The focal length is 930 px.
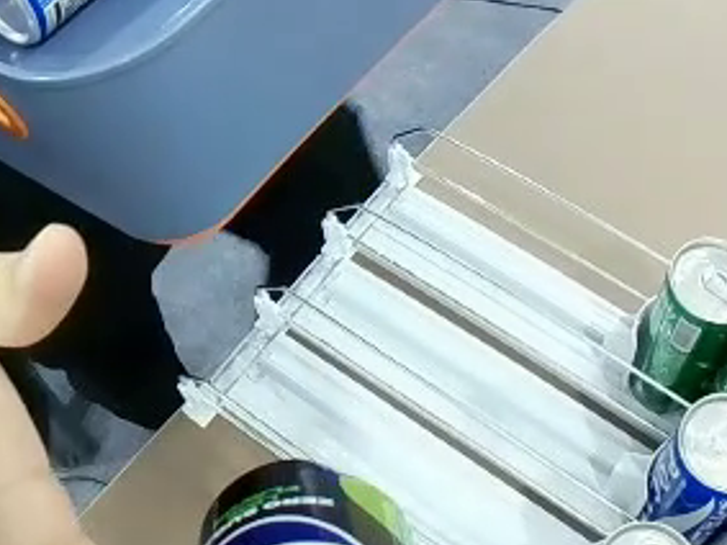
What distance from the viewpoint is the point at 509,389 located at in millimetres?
590

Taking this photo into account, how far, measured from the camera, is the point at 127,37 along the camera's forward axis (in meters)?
0.430

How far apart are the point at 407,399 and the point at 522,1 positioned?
1661 millimetres

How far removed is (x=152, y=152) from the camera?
35.1 centimetres

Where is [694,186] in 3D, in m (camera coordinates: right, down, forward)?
(0.249, -0.070, 0.666)

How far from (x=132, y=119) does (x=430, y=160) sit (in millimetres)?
389

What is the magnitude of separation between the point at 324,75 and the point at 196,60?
0.287 feet

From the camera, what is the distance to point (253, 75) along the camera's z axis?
1.191 feet

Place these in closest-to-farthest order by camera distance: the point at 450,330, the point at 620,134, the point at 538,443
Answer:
the point at 538,443
the point at 450,330
the point at 620,134

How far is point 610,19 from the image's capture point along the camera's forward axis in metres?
0.759

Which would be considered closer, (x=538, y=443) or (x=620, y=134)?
(x=538, y=443)

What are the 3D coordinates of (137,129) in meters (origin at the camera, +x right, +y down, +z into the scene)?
(-0.083, -0.055, 0.337)

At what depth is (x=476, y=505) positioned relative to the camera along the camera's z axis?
553 mm

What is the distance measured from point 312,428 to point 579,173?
0.909 ft

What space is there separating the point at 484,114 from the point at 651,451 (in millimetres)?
292

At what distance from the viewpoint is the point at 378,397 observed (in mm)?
597

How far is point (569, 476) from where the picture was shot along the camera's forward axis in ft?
1.828

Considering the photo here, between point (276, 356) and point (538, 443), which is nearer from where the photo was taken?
point (538, 443)

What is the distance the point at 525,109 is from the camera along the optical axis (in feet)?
2.339

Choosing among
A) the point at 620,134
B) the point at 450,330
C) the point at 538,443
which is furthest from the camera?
the point at 620,134

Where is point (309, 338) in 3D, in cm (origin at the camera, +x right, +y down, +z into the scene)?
(-3.6, 4.4, 62.1)

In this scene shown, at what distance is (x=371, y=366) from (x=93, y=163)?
0.964 feet
